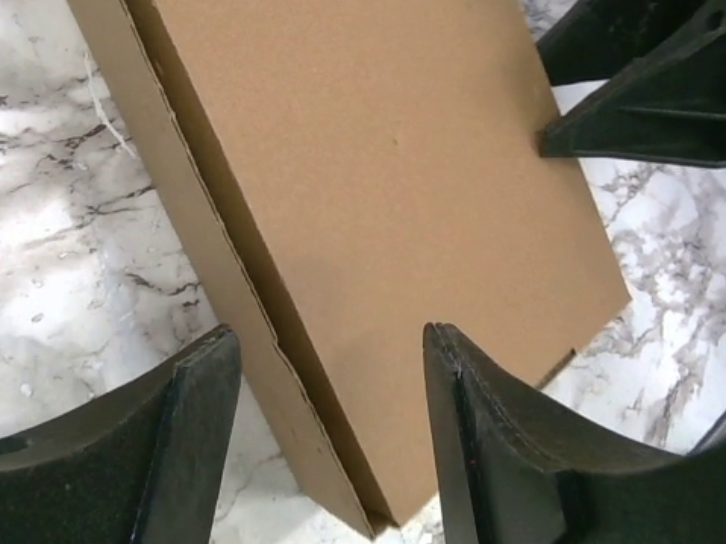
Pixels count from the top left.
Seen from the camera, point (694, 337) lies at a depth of 18.5 inches.
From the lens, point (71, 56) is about 8.6 inches away.
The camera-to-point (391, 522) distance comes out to 7.9 inches.
